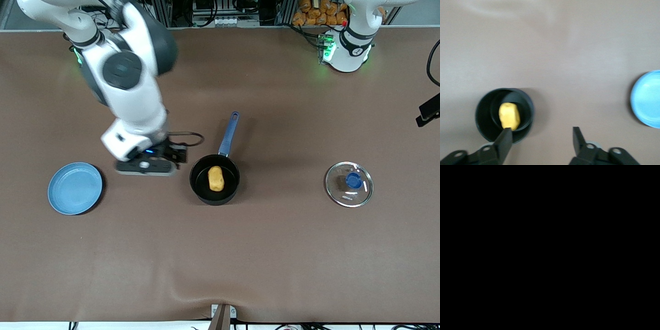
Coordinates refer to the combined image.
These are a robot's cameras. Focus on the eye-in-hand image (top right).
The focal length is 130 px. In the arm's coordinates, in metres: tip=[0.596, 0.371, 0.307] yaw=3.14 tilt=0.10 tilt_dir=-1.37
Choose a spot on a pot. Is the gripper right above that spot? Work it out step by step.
Pot: at (485, 123)
Spot straight below the gripper: (548, 98)
Error right in the picture ≈ -0.201 m
Error up in the picture ≈ -0.070 m
Picture right, in the arm's axes = (cos(yaw), sin(yaw)) = (cos(3.14), sin(3.14)) = (-1.000, 0.002)
Picture up, in the arm's axes = (-sin(yaw), cos(yaw)) = (-0.002, -1.000)
Move = error right × picture right + error up × picture up = -0.201 × (-1.000, 0.002) + (-0.070) × (-0.002, -1.000) = (0.201, 0.070) m
Target = tip + move = (0.596, 0.371) + (0.201, 0.070) = (0.797, 0.441) m
Length of the move = √(0.201² + 0.070²) = 0.213 m
Lined up (within 0.02 m)? 0.213 ≥ 0.02, so no
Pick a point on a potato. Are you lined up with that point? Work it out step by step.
Potato: at (510, 116)
Spot straight below the gripper: (548, 98)
Error right in the picture ≈ -0.121 m
Error up in the picture ≈ -0.047 m
Picture right, in the arm's axes = (cos(yaw), sin(yaw)) = (cos(3.14), sin(3.14)) = (-1.000, 0.002)
Picture up, in the arm's axes = (-sin(yaw), cos(yaw)) = (-0.002, -1.000)
Move = error right × picture right + error up × picture up = -0.121 × (-1.000, 0.002) + (-0.047) × (-0.002, -1.000) = (0.121, 0.047) m
Target = tip + move = (0.596, 0.371) + (0.121, 0.047) = (0.717, 0.418) m
Length of the move = √(0.121² + 0.047²) = 0.130 m
Lined up (within 0.02 m)? 0.130 ≥ 0.02, so no
